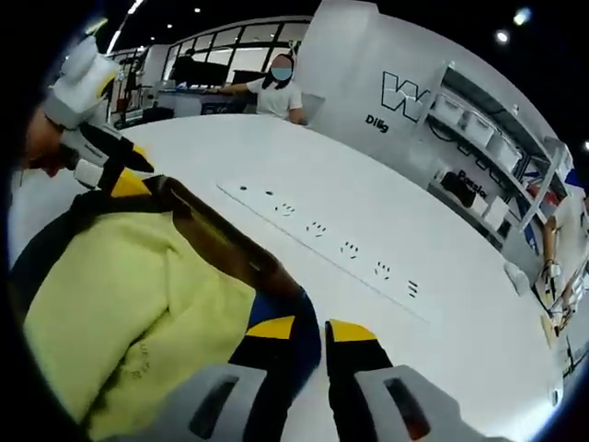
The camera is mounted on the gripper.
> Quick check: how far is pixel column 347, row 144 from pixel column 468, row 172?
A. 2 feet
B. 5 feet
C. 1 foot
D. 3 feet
B.
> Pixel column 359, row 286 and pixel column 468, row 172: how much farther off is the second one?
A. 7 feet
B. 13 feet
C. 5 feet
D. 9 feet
C.
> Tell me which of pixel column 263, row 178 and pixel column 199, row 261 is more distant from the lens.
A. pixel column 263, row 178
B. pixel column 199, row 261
A.
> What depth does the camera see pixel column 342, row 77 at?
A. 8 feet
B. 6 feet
B.
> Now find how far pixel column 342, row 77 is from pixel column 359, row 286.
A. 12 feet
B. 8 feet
B.
